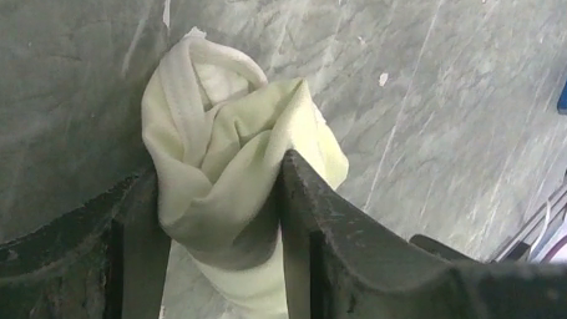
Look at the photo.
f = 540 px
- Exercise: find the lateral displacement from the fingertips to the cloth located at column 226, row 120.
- right 1mm
